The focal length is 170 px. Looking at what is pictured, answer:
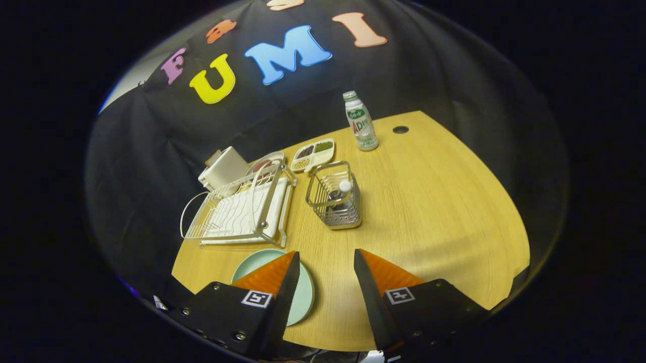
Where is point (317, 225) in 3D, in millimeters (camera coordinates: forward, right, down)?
(333, -20, 89)

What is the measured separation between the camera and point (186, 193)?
30.31 inches

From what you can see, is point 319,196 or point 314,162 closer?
point 319,196

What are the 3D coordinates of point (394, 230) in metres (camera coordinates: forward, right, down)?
(0.258, 0.115, 0.082)

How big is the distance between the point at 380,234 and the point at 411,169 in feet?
0.617

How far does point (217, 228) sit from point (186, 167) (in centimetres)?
71.4

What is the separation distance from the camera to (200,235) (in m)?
0.484

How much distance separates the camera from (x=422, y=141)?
397 millimetres

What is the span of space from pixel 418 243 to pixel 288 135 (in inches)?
30.65

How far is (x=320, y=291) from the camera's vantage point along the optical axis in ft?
0.725

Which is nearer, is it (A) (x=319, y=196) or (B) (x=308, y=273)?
(B) (x=308, y=273)

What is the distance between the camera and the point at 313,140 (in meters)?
0.693

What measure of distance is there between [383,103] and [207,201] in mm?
907

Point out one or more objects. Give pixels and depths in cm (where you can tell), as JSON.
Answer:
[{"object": "white box", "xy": [223, 169], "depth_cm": 56.7}, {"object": "long white dish", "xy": [313, 155], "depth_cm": 54.4}, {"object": "rack", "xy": [237, 212], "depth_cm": 47.8}, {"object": "plate", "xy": [303, 302], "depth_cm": 20.3}, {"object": "basket", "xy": [335, 199]}, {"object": "bottle", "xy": [361, 121], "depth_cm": 39.0}]

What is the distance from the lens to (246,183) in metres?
0.625

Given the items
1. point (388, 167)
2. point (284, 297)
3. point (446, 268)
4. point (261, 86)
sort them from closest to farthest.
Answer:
point (284, 297) → point (446, 268) → point (388, 167) → point (261, 86)

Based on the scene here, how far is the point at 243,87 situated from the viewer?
0.576m

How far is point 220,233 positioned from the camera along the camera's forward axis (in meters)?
0.436
